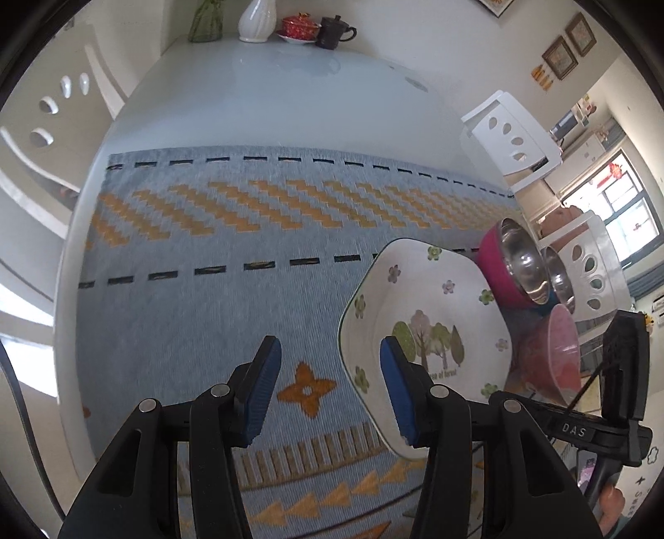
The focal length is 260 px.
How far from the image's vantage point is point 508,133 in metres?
0.611

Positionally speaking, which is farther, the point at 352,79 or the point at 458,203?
the point at 352,79

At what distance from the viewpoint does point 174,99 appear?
247 mm

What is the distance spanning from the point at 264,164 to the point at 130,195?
0.143m

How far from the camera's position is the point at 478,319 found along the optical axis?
23.2 centimetres

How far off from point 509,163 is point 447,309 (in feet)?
2.427

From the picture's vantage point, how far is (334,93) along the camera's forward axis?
14.25 inches

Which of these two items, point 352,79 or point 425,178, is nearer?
point 425,178

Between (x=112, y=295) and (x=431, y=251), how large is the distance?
27.9cm

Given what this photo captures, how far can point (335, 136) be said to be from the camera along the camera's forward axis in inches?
11.84

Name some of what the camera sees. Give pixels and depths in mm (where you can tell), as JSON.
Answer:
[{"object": "white table", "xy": [290, 91], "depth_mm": 325}, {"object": "white vase", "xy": [257, 20]}, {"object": "plate", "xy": [431, 324], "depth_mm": 222}]

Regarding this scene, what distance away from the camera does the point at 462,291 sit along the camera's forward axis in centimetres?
23.9

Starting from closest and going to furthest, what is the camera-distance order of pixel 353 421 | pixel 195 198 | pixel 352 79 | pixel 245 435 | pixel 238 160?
pixel 245 435, pixel 353 421, pixel 195 198, pixel 238 160, pixel 352 79

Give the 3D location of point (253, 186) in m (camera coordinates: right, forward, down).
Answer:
(-0.073, 0.227, -0.087)

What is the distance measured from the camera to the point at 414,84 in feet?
1.858

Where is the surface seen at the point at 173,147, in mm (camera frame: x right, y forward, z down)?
(-167, 211, -139)

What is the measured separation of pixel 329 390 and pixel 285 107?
13.91 inches

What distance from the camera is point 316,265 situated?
0.215 metres
